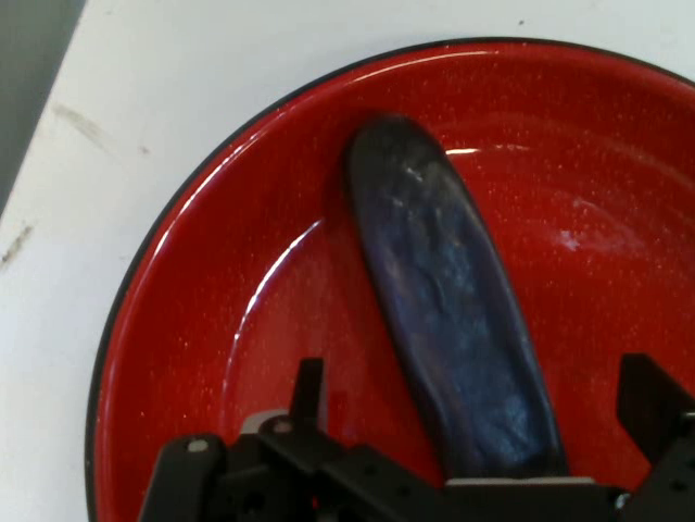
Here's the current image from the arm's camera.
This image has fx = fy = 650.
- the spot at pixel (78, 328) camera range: 23.8 cm
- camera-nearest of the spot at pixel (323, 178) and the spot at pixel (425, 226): The spot at pixel (425, 226)
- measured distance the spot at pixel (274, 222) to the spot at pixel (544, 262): 9.6 cm
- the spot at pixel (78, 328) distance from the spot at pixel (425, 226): 13.2 cm
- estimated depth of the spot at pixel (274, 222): 23.4 cm
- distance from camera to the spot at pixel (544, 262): 23.2 cm
